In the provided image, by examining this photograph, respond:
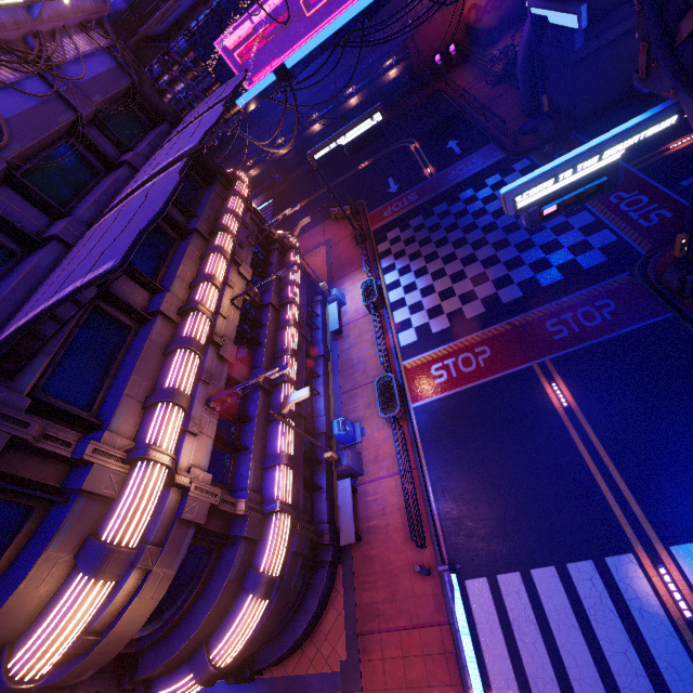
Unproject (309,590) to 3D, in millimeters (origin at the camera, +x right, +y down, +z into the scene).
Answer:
(-1386, 9056, 12852)

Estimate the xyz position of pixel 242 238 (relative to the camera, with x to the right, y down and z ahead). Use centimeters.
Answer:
(-520, -536, 1723)

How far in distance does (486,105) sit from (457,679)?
36.1 metres

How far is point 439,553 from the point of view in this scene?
39.7 feet

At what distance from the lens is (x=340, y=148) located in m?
40.7

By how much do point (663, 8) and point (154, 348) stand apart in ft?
44.3

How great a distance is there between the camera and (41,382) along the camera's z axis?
7676mm

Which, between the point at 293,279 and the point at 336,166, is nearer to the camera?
the point at 293,279

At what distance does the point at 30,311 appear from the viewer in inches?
229

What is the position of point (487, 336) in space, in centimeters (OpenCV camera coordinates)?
(666, -48, 1633)

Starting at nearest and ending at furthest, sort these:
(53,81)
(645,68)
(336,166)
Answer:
(645,68)
(53,81)
(336,166)

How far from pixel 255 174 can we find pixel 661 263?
43.9 m

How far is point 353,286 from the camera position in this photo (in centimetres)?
2381

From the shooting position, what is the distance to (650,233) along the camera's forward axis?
15.1 metres

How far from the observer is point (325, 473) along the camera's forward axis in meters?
15.5

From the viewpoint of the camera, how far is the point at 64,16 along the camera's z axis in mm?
10734

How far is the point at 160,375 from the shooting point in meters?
9.68

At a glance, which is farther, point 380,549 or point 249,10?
point 249,10

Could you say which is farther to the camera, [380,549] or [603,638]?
[380,549]

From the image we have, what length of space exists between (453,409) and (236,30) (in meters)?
21.4

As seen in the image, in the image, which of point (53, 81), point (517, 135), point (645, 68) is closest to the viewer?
point (645, 68)

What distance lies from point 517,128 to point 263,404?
25971mm

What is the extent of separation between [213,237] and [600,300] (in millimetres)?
16402
